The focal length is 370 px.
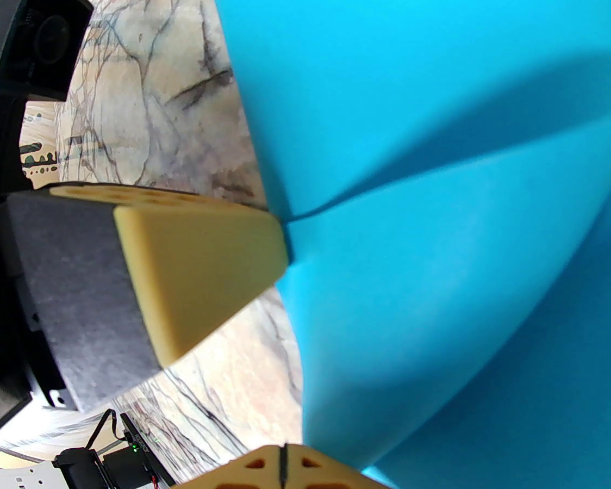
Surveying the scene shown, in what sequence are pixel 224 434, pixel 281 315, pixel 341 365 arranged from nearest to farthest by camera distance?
1. pixel 341 365
2. pixel 281 315
3. pixel 224 434

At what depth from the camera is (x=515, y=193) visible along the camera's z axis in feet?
0.154

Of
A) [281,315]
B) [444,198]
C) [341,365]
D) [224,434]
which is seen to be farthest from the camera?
[224,434]

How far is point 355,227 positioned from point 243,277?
27 mm

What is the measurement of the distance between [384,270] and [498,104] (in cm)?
3.7

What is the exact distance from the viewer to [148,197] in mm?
82

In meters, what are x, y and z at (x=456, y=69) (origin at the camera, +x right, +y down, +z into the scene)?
(0.025, -0.028, 0.050)

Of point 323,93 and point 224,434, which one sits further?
point 224,434

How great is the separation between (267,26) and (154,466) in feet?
1.587

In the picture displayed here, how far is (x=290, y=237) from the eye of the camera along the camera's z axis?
0.302 feet

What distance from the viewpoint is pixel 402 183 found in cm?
6.1

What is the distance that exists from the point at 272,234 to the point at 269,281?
1.1cm

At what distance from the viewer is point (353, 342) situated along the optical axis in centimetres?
7.7

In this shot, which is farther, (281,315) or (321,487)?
(281,315)

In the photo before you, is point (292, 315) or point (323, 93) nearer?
point (323, 93)

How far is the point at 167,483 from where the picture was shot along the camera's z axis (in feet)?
1.113

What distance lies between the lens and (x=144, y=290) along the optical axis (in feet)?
0.216

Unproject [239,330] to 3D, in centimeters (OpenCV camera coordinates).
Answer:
(-2.3, 3.0, 12.6)

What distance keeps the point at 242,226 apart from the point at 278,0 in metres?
0.058

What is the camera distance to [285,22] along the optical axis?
0.248ft

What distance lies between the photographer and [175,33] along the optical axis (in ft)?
0.394

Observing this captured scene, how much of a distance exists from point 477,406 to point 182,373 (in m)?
0.170

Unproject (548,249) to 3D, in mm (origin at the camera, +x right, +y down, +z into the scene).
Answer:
(40, 1, 49)
